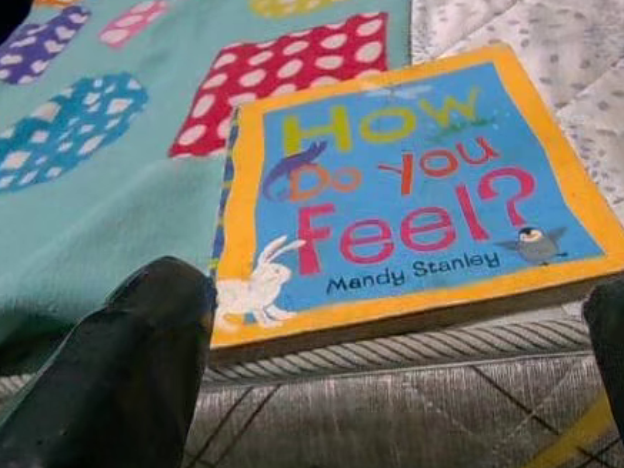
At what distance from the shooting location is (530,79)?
0.307 m

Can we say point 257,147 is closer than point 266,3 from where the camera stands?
Yes

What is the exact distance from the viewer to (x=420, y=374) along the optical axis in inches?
7.83

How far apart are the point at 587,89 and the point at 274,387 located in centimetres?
21.3

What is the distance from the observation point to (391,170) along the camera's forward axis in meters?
0.272

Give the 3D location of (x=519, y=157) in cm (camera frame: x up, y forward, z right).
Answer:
(3.4, 25.4, 9.3)

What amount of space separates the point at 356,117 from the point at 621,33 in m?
0.154

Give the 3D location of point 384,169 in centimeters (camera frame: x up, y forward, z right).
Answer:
(3.1, 27.4, 3.5)

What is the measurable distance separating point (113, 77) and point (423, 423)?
38.7cm

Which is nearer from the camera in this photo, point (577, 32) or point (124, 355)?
point (124, 355)

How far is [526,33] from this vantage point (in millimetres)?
343

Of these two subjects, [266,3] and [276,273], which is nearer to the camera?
[276,273]

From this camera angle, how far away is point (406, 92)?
32.3 cm

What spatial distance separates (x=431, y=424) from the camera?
0.199 metres

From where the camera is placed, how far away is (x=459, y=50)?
1.157 feet

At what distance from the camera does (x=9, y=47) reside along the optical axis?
0.605m

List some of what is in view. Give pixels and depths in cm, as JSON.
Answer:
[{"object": "book", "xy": [406, 197], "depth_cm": 25.5}]

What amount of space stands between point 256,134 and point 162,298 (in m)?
0.253
